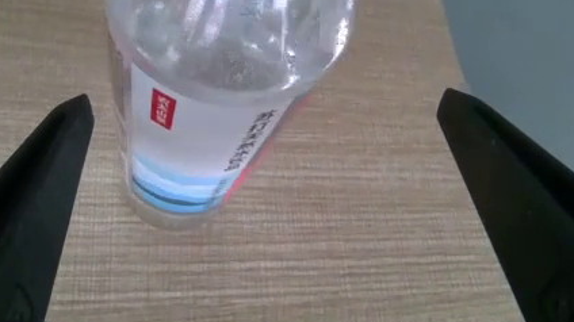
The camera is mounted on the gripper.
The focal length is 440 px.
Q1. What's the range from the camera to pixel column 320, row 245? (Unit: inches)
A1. approx. 9.9 in

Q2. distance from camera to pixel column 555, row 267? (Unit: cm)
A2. approx. 8.7 cm

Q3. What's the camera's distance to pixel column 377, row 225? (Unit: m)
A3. approx. 0.268 m

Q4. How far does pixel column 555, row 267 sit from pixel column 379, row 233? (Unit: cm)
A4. approx. 18.2 cm

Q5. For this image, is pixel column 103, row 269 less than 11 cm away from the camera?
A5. no

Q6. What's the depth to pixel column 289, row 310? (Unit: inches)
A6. approx. 9.3 in

